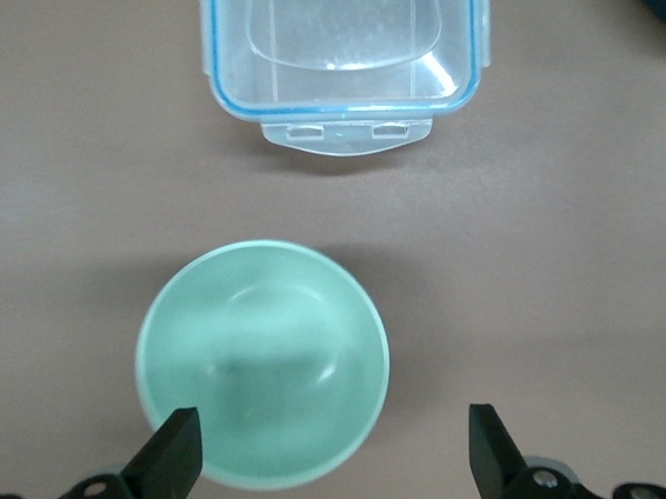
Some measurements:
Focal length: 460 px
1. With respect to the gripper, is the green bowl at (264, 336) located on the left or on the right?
left
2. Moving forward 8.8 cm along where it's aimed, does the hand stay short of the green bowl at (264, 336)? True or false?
true
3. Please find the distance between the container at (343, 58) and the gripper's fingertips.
~19.7 cm
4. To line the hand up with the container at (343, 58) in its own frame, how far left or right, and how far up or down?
left 0.1 cm, up 15.8 cm
